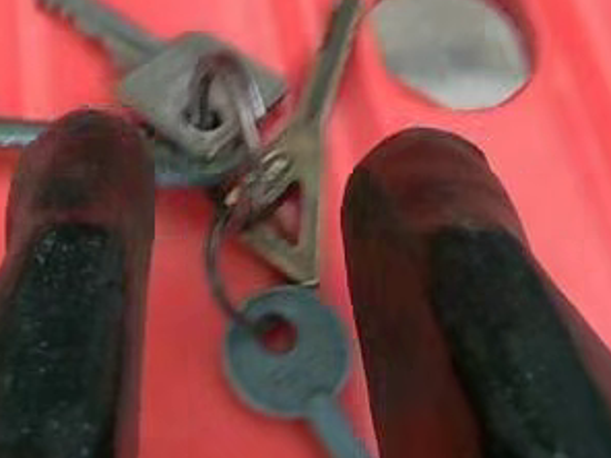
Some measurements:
Tell me the distance from the viewpoint to the round-headed key at (283, 357). A rough figure will do. about 5in
Tell me the distance from the viewpoint to the surface at (331, 434). A rough figure will do. about 5in
Tell me the distance from the viewpoint to the surface at (236, 314). A rough figure will do. about 5in
Tell me the distance from the viewpoint to the surface at (81, 197). A rough figure will do. about 3in
Tell me the distance from the viewpoint to the surface at (44, 106). A rough figure will do. about 6in
